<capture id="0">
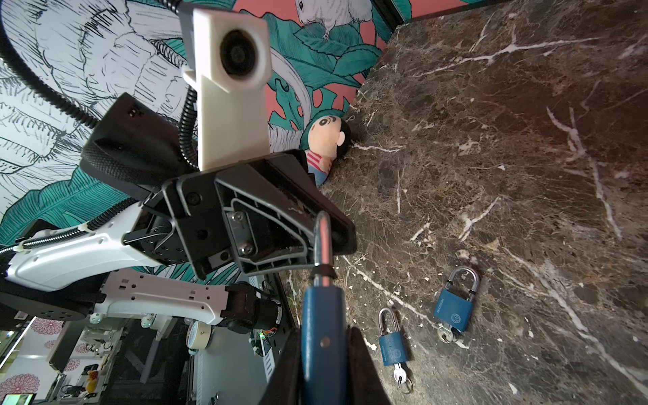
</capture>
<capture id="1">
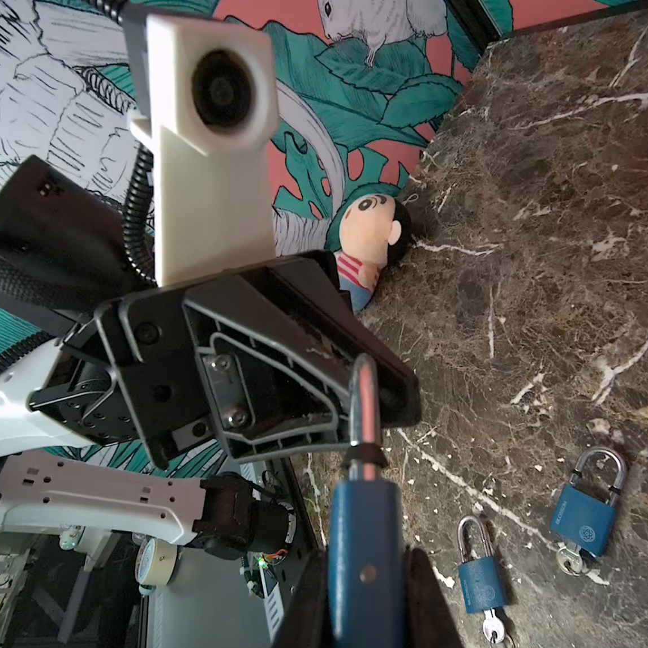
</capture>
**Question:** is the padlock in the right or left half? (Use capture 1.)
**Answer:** right

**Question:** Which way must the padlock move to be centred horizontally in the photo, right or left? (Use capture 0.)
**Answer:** left

